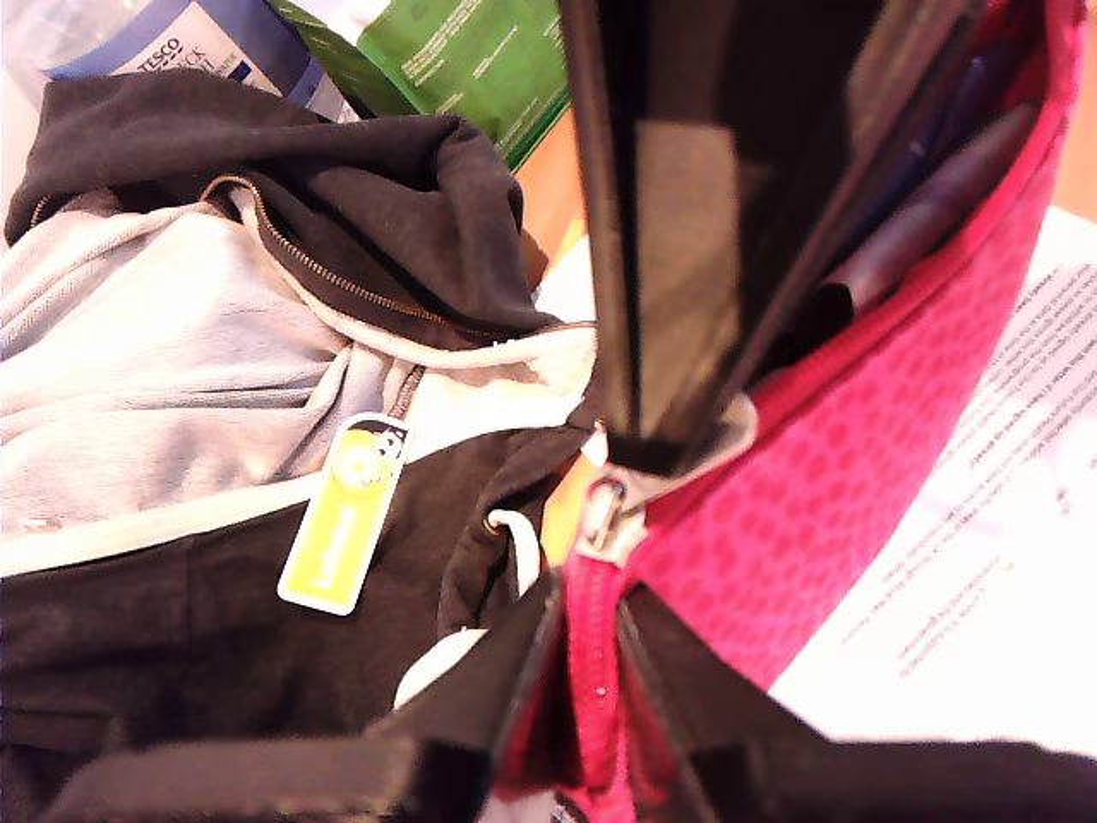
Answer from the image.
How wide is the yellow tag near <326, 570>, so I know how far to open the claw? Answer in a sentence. The width of the yellow tag near <326, 570> is 0.035 meters.
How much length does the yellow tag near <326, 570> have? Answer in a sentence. The span of the yellow tag near <326, 570> along its longest direction is 0.100 meters.
